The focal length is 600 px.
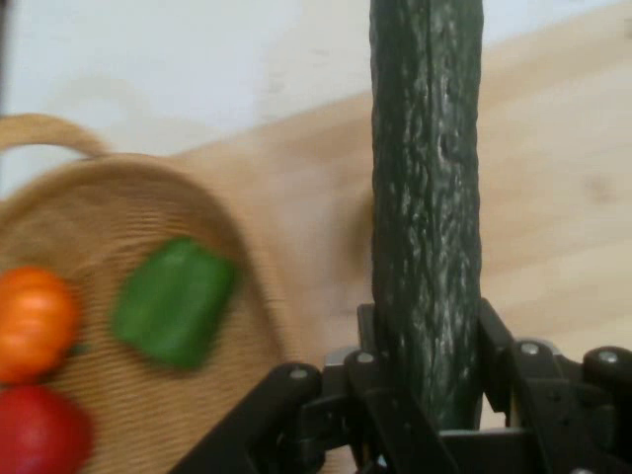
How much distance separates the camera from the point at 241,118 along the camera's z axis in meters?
0.462

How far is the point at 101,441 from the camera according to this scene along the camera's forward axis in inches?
16.77

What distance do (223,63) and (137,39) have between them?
0.268 ft

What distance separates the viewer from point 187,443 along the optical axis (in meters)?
0.417

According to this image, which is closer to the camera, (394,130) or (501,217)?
(394,130)

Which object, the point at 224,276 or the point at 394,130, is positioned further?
the point at 224,276

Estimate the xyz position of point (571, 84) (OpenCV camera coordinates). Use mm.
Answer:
(172, -103, 407)

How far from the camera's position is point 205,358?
40.8 cm

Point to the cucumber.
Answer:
[428, 197]

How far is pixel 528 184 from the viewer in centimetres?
40.0

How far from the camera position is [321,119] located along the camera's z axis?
1.453 feet

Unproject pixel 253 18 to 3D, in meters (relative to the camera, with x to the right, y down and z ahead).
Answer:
(-0.050, -0.174, 0.479)

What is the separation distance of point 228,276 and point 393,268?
0.257 meters

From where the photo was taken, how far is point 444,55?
16.2cm

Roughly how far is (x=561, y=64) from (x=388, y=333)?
32.5 cm

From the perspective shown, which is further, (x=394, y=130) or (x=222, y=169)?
(x=222, y=169)

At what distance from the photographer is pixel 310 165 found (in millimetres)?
437

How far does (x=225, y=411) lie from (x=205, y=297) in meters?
0.085
